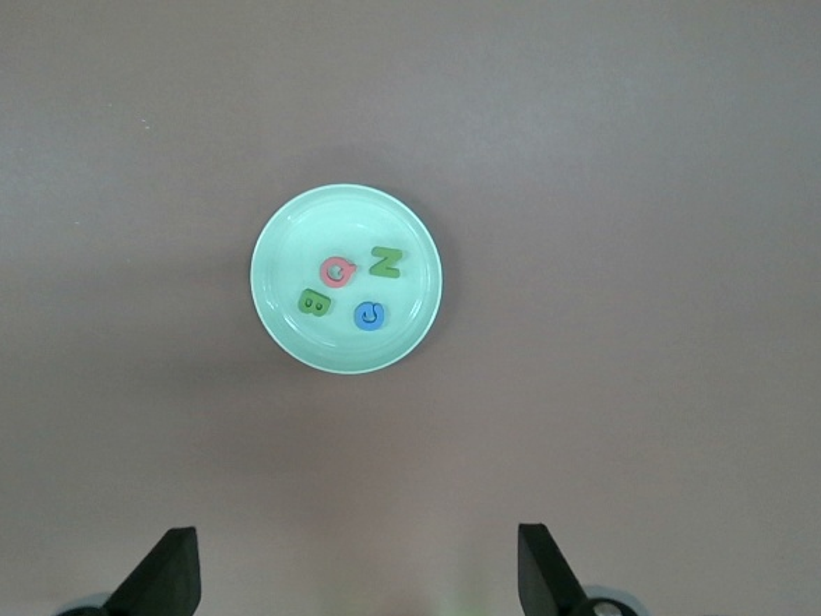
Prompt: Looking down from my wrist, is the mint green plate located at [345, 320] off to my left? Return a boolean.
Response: true

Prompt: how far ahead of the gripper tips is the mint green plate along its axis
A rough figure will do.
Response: 43cm

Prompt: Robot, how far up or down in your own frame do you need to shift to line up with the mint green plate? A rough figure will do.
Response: 3cm up

